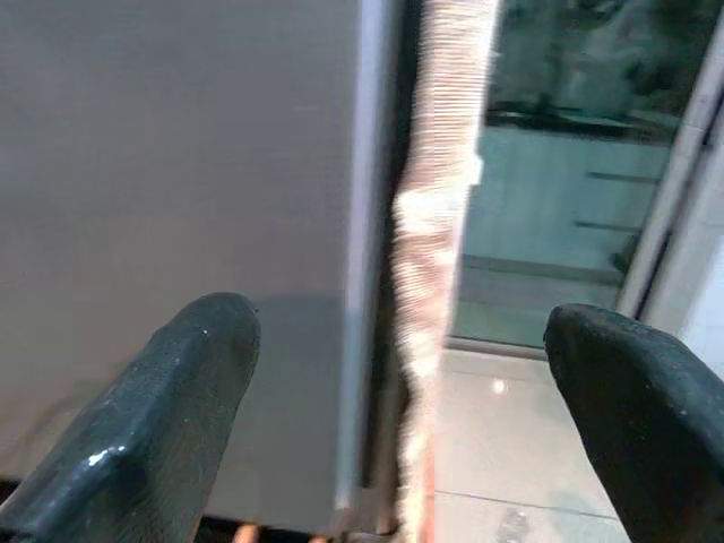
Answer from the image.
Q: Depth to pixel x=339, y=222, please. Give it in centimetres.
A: roughly 17.8 cm
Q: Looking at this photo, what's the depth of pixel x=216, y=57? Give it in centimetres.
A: roughly 15.7 cm
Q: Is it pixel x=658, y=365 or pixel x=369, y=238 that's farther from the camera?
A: pixel x=369, y=238
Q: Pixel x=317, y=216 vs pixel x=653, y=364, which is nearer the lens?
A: pixel x=653, y=364
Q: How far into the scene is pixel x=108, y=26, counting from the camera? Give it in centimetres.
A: roughly 15.8 cm
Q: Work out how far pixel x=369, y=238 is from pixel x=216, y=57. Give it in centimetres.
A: roughly 8.4 cm
